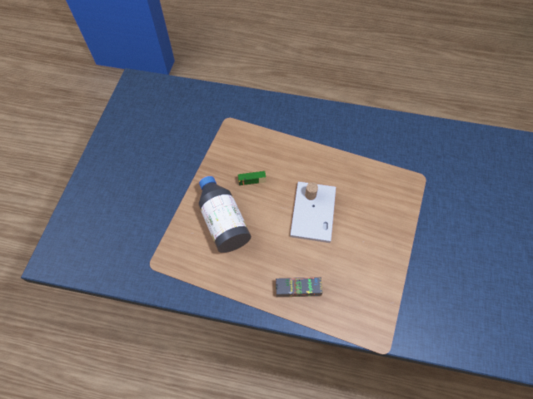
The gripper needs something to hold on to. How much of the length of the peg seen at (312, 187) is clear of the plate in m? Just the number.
0.030
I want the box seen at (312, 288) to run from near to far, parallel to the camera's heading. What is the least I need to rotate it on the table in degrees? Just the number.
88
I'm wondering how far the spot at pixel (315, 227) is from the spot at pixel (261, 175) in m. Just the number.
0.142
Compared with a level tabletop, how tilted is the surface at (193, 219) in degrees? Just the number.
0
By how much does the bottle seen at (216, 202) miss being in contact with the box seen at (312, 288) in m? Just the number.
0.083
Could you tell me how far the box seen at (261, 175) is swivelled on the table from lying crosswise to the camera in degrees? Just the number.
8
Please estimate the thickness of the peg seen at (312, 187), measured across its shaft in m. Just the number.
0.022
